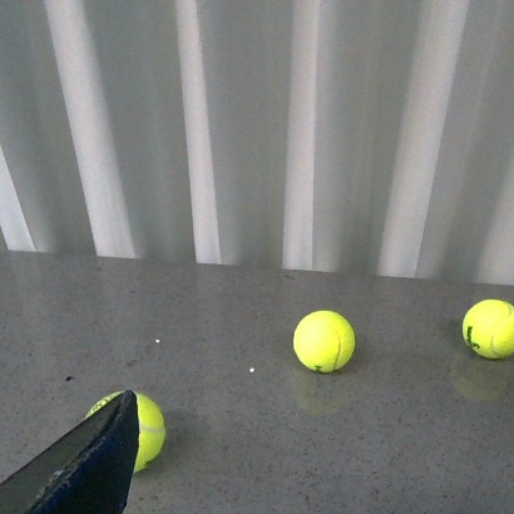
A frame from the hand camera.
The lettered tennis ball at pixel (322,335): how far in front of the fingers, along the direction the hand points? A rough figure will do. Don't use digits. -> thirty-seven centimetres
